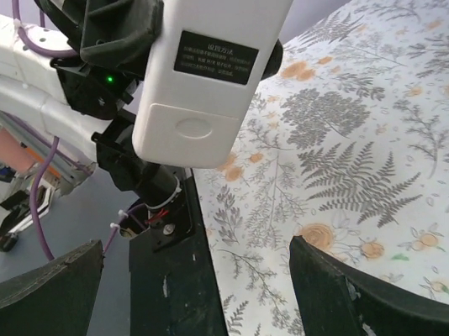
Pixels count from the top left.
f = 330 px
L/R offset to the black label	Right 4 millimeters.
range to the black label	145 millimeters.
